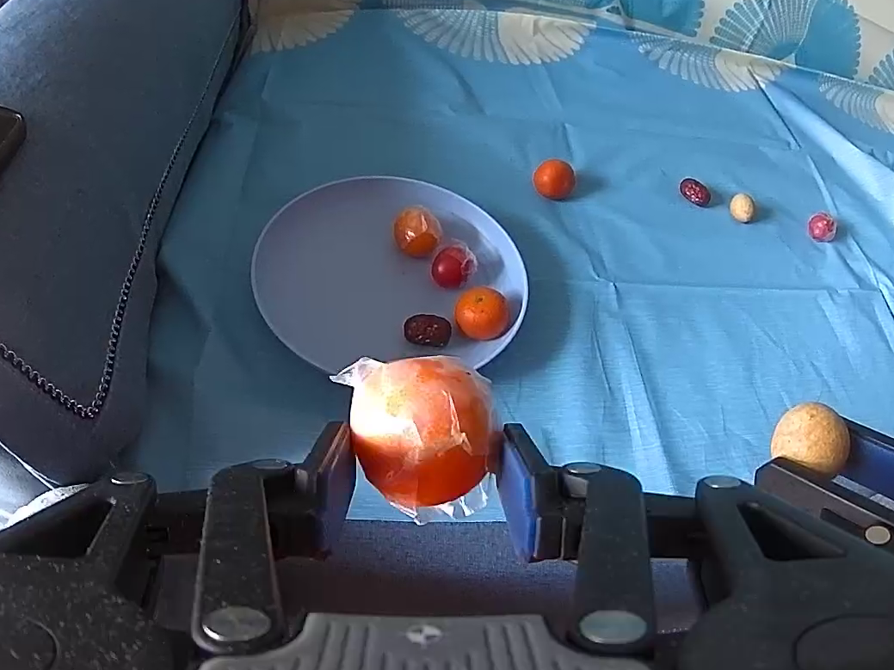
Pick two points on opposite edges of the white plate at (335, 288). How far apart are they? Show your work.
True span ≈ 20.1 cm
Opposite edges: (251, 279), (524, 268)
Apparent span = √((524 − 251)² + (279 − 268)²) = 273 px
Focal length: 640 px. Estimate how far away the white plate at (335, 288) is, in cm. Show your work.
Distance from the camera = focal length × true span ÷ apparent span = 640 × 20.1 ÷ 273 = 47.1 cm
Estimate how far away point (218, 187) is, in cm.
52.9
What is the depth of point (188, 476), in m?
0.360
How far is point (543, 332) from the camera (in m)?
0.471
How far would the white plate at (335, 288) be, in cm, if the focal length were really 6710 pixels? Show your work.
Distance from the camera = focal length × true span ÷ apparent span = 6710 × 20.1 ÷ 273 = 494.0 cm
